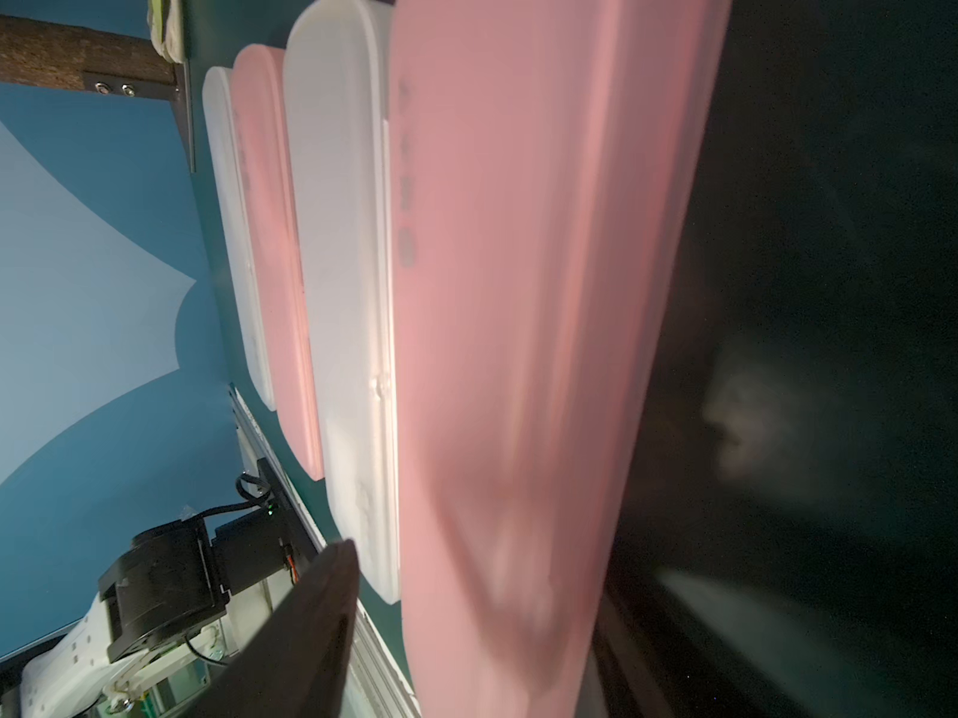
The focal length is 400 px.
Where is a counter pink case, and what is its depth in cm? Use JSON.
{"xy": [257, 73], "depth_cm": 17.2}
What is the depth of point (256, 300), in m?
0.268
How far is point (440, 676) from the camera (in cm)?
11.8
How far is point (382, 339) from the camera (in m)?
0.131
